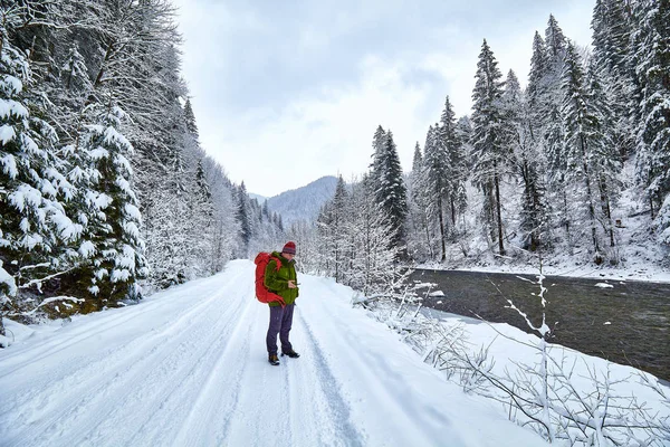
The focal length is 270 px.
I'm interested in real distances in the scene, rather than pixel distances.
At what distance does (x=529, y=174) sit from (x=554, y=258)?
272 inches

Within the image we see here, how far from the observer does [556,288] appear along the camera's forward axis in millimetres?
14656

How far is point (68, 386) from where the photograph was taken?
3318 mm

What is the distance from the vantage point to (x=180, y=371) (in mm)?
3869

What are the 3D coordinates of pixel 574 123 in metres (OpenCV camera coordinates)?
(17.68, -7.38, 20.17)

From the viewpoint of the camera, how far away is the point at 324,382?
363cm

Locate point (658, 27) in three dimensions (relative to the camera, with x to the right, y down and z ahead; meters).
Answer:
(17.92, -10.86, 15.15)

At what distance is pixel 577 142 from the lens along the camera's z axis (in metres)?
20.1

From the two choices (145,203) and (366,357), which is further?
(145,203)

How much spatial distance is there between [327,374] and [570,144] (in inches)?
1018

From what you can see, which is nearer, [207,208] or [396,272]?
[396,272]

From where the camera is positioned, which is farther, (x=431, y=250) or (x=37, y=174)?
(x=431, y=250)

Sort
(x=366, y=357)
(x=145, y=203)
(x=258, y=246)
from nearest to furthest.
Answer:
(x=366, y=357), (x=145, y=203), (x=258, y=246)

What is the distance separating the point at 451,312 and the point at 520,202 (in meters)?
18.3

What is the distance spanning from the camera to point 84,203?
25.4 feet

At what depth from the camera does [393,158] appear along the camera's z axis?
1170 inches

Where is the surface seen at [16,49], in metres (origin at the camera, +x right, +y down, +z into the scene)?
(-6.71, -3.66, 5.75)

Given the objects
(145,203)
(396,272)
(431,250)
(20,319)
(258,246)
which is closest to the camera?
(20,319)

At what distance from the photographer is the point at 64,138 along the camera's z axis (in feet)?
29.4

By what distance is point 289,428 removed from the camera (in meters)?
2.66

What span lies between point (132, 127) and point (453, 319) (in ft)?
46.1

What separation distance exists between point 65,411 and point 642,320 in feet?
47.0

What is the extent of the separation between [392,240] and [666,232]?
17.3m
